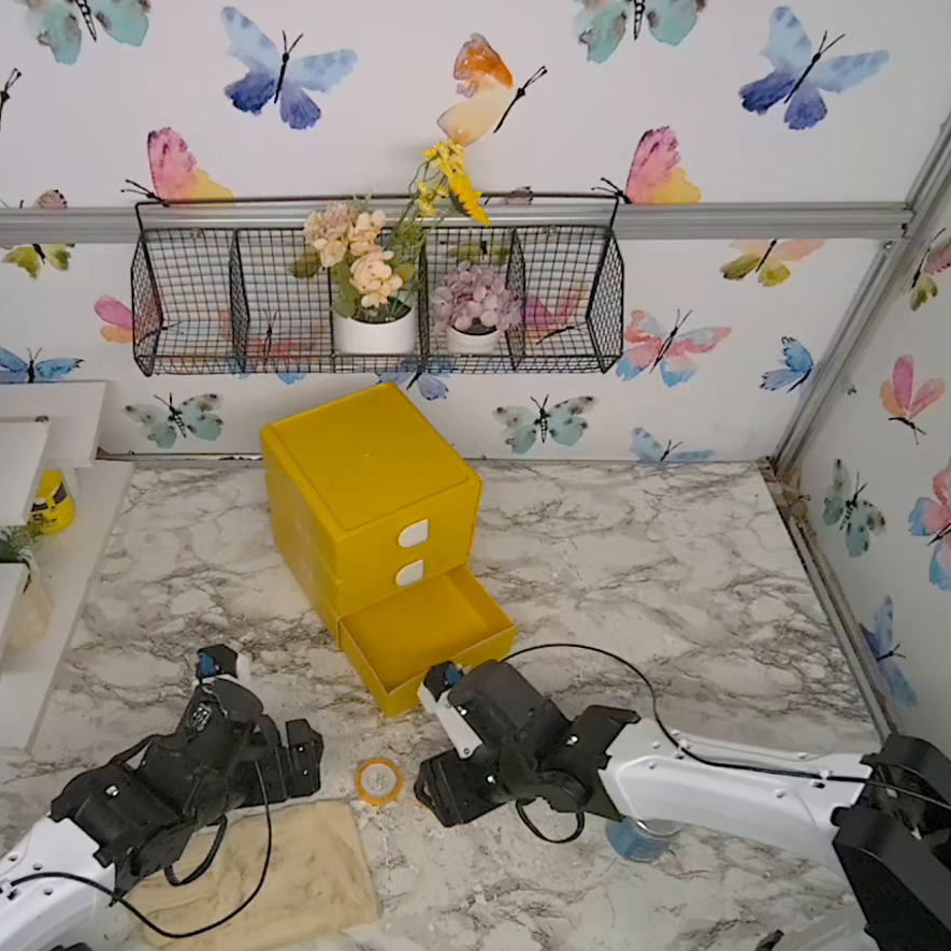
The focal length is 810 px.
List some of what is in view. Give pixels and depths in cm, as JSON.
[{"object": "yellow toy figure", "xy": [58, 509], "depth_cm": 110.0}, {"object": "yellow artificial flower stem", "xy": [444, 175], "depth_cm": 83.4}, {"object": "peach flowers white pot", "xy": [369, 260], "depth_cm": 81.9}, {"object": "purple flowers small pot", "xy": [474, 305], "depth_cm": 89.0}, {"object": "small green plant", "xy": [8, 543], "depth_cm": 98.4}]
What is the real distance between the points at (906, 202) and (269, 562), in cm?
89.2
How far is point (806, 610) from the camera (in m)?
1.072
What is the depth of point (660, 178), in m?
0.944
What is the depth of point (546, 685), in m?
1.009
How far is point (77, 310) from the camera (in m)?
1.070
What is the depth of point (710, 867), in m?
0.859
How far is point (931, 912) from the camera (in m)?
0.431
